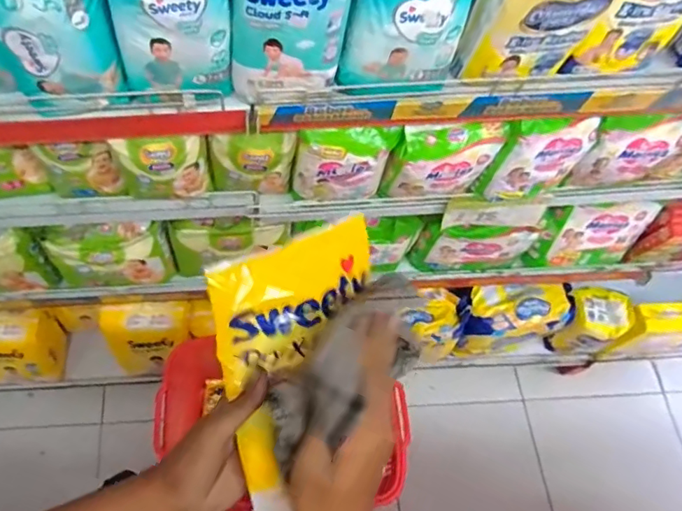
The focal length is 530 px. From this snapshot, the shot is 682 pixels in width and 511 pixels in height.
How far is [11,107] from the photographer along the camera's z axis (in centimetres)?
60.9

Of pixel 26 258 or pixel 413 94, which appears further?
pixel 26 258

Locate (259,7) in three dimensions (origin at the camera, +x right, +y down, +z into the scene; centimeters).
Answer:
(-8.9, -25.7, 55.3)

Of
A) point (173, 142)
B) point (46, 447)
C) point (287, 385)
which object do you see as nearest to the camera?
point (287, 385)

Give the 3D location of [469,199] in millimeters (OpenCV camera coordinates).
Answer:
(202, -89, 912)

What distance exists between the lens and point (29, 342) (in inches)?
42.14

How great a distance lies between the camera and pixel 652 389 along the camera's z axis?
1.62 meters

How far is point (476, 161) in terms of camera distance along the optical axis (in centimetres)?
81.7

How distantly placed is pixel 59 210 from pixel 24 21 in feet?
1.20

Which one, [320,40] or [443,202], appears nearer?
[320,40]

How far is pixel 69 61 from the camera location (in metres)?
0.56

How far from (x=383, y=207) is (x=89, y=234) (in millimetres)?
541

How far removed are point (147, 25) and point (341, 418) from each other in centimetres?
45.7

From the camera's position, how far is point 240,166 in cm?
77.8

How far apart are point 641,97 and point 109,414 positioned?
4.334ft

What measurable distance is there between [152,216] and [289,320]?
63.0cm

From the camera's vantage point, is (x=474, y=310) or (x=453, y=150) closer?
(x=453, y=150)

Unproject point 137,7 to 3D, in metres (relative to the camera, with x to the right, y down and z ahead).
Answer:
(-0.210, -0.253, 0.525)

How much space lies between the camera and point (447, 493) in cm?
138.3

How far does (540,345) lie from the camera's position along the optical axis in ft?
4.75

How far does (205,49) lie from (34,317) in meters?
0.82

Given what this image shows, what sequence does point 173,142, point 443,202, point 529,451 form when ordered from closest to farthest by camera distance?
1. point 173,142
2. point 443,202
3. point 529,451

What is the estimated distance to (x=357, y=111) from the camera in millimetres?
700
